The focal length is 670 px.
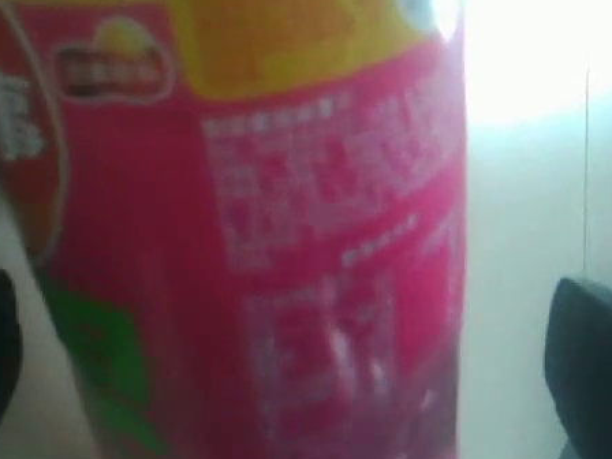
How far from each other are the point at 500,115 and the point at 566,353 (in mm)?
242

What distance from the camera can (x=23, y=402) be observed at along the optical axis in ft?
0.462

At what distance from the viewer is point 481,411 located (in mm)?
366

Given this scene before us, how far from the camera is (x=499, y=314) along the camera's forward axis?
1.234 feet

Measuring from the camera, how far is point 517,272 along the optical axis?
39.8 centimetres

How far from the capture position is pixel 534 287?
43.2cm

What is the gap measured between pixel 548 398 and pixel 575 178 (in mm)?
159

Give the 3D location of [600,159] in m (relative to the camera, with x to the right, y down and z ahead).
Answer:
(0.250, -0.060, 0.572)

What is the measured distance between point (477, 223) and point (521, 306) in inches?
3.83

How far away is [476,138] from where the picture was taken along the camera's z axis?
0.324 meters

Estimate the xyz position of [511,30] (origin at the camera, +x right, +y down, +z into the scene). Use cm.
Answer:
(10.8, -10.5, 34.9)

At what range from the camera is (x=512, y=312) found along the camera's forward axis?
397 millimetres

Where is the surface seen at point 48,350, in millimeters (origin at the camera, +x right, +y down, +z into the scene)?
(-54, 25, 144)

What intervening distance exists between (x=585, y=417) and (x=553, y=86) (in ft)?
1.147

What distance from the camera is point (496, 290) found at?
1.215ft

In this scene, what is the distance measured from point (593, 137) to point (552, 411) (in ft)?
0.703

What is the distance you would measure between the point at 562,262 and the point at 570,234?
3.0 centimetres

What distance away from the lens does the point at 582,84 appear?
1.607 feet
